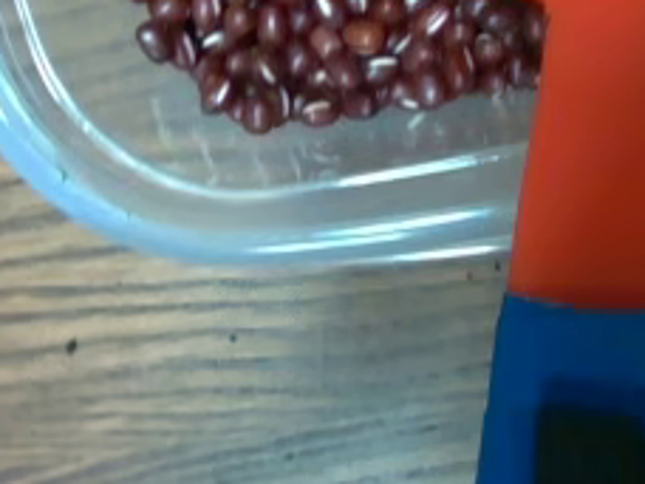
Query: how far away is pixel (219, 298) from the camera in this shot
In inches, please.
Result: 8.0
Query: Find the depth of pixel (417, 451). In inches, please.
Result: 8.0
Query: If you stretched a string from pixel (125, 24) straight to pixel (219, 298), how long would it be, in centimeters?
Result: 6.2
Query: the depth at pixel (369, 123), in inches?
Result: 7.4
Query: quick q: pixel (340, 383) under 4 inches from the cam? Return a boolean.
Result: false
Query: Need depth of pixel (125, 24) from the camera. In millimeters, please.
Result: 193
